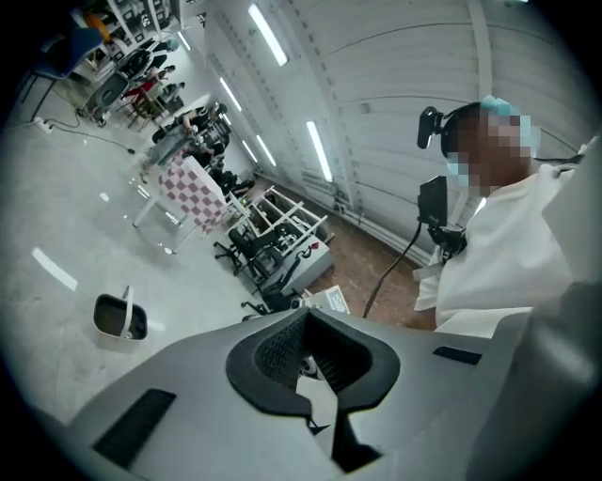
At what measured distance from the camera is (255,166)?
492.3 centimetres

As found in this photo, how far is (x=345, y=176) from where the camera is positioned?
8.022ft

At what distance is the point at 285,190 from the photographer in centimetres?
478.5

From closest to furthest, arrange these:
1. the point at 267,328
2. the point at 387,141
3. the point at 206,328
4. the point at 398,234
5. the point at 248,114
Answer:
the point at 267,328, the point at 206,328, the point at 387,141, the point at 398,234, the point at 248,114

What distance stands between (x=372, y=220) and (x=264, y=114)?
12.766ft

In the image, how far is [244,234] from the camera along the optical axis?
2488 mm

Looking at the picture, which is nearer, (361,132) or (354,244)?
(361,132)

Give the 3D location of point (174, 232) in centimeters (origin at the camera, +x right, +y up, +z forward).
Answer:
(-160.2, 11.4, 142.1)

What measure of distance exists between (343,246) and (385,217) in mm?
1040

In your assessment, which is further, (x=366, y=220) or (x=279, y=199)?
(x=279, y=199)

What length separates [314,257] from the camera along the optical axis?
7.978ft

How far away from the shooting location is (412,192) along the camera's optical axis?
1738mm

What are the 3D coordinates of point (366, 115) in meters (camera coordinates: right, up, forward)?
(0.853, 1.702, 1.433)

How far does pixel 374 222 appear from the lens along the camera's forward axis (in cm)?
293.3

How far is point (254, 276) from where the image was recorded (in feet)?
8.447

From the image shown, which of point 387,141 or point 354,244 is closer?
point 387,141

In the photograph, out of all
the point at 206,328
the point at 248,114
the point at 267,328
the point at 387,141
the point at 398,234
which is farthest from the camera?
the point at 248,114

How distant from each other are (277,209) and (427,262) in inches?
135.87

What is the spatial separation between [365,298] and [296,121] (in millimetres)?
3769

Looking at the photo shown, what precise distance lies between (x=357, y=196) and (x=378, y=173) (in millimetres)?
823

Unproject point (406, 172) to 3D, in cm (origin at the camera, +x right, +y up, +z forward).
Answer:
(145.3, 96.9, 160.8)

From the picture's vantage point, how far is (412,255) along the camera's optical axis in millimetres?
2185

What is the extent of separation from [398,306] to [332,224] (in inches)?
88.53
